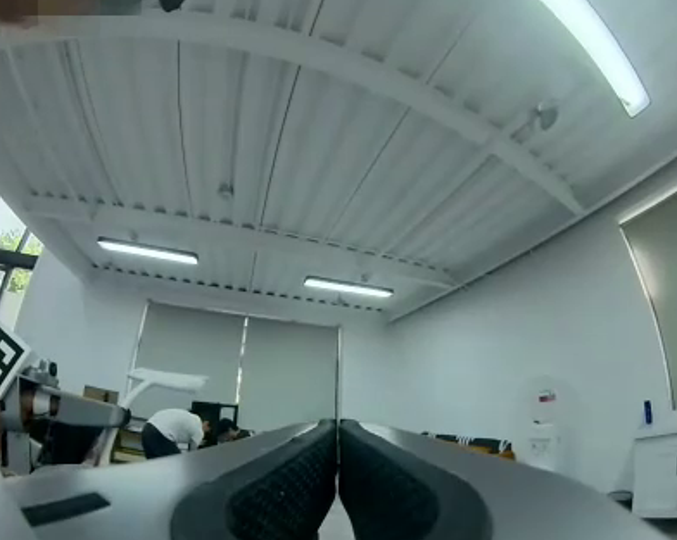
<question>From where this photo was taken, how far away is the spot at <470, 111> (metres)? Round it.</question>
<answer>1.5</answer>
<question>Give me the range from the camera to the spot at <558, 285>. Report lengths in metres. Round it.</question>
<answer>2.3</answer>
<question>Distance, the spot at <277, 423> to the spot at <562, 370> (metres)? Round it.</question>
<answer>4.1</answer>
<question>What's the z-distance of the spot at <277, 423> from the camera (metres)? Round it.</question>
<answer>3.9</answer>
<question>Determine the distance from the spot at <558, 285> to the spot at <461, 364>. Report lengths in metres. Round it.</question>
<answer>1.7</answer>
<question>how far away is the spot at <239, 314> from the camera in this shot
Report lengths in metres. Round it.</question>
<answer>4.4</answer>
